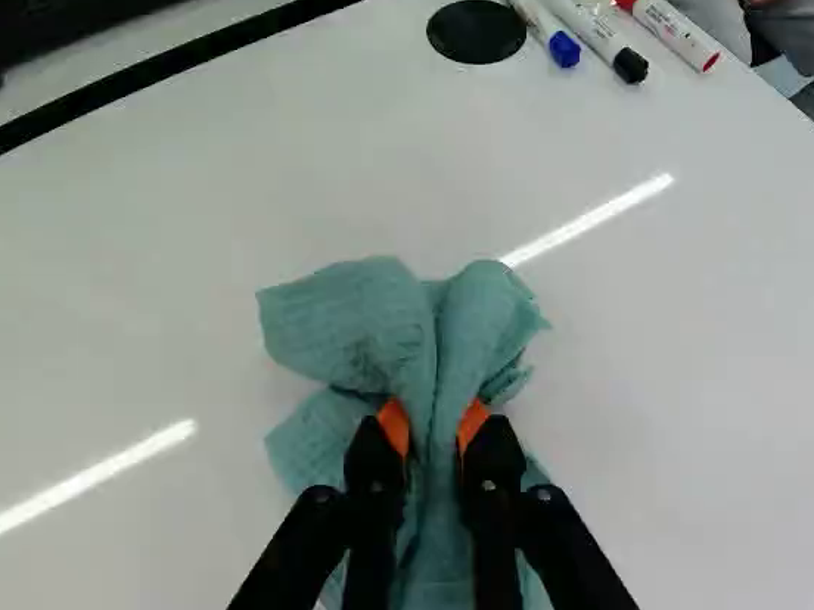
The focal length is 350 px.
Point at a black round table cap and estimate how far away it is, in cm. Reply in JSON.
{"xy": [477, 31], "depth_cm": 31.5}
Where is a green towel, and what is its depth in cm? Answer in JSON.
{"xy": [457, 321], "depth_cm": 15.5}
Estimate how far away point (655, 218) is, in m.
0.254
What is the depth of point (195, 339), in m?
0.227
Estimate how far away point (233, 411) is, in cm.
21.2
